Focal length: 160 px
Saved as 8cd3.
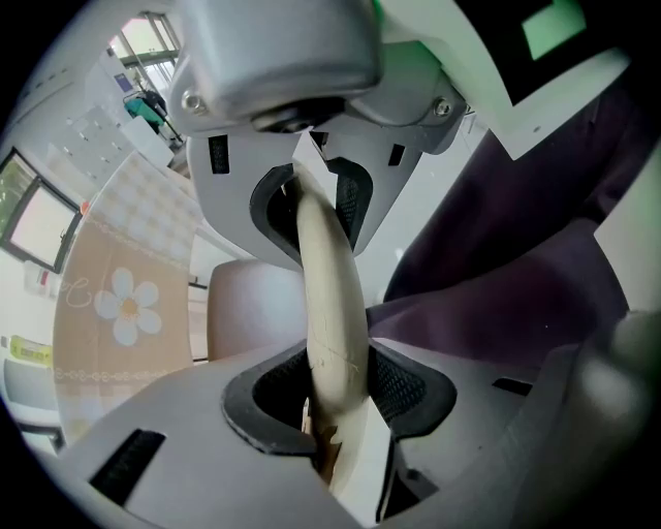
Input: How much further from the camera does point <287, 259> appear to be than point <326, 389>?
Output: Estimated 1.4 inches.
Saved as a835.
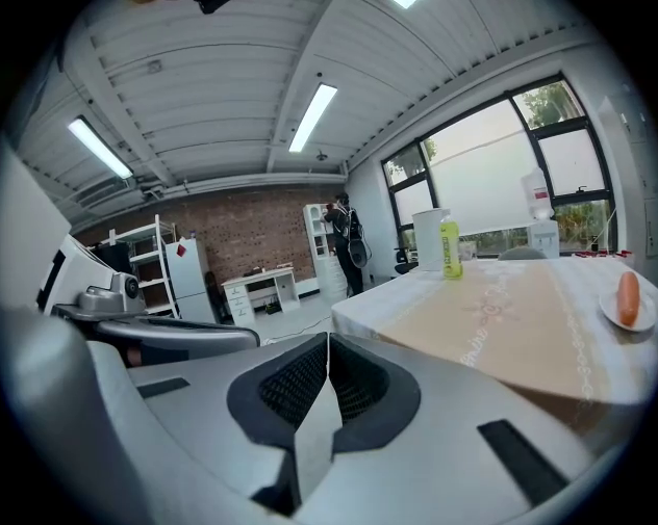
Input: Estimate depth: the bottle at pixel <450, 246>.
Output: That's 15.9 inches.
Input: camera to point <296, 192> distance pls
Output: Depth: 126.6 inches.
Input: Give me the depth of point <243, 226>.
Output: Around 109.1 inches.
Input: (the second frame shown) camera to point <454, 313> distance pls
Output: The depth is 9.7 inches.
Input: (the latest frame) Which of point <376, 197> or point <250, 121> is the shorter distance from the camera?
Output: It looks like point <250, 121> is nearer.
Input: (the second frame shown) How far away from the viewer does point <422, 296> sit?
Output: Estimated at 14.1 inches.
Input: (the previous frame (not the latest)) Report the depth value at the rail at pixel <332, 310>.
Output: About 2.9 inches from the camera.
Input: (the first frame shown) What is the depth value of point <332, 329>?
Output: Approximately 2.8 inches.
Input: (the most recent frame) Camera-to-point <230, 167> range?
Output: It's about 95.4 inches away.
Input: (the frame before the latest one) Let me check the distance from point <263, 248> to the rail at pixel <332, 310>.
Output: It's about 2.0 inches.
